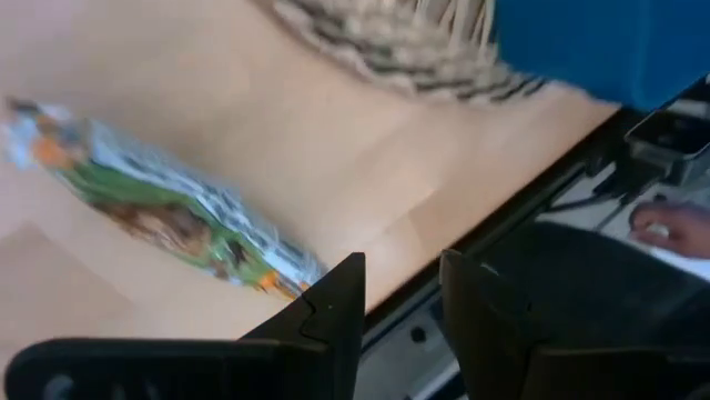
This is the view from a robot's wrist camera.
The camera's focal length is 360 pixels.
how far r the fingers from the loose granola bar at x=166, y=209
Looks like 7 cm.

